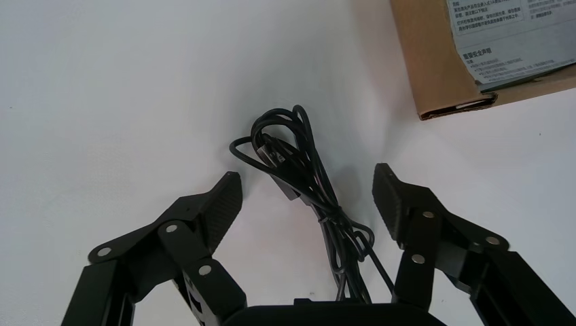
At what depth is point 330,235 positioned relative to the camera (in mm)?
165

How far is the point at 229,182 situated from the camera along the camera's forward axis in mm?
146

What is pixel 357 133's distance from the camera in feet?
0.600

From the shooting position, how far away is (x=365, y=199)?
184 millimetres

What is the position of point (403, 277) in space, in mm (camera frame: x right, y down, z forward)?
(32, 31, 82)

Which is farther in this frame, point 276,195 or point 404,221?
point 276,195

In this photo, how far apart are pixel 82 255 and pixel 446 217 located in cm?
18.3

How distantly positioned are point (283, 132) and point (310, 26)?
6.8 centimetres

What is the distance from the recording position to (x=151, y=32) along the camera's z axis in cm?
16.5

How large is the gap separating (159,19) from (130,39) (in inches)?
0.77

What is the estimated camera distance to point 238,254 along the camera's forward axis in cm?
17.5

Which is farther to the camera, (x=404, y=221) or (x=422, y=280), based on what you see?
(x=404, y=221)

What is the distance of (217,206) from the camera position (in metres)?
0.130

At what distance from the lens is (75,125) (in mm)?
160

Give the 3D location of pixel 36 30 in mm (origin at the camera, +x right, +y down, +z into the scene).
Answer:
(-134, -72, 155)

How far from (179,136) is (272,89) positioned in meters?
0.060

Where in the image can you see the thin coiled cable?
(298, 170)

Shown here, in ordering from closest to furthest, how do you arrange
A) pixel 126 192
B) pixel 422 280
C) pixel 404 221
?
pixel 422 280, pixel 404 221, pixel 126 192
